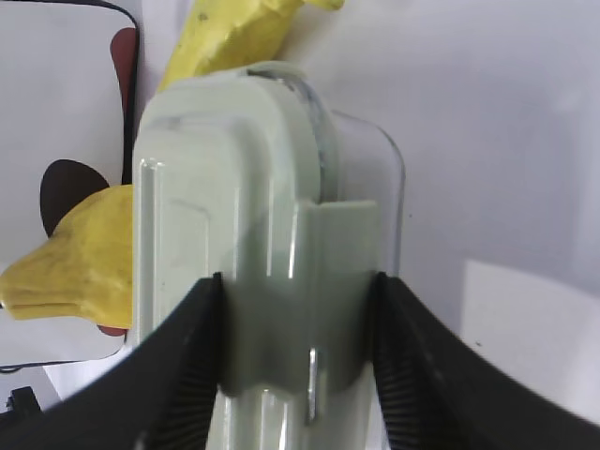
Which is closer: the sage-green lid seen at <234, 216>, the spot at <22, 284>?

sage-green lid seen at <234, 216>

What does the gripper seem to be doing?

It seems to be taking hold of the pale green container or its lid.

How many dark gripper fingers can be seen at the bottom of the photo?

Two

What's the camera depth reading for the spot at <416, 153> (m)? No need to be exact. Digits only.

0.15

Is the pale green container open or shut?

It looks shut

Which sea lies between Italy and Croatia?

The Adriatic Sea

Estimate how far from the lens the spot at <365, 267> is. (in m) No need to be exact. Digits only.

0.10

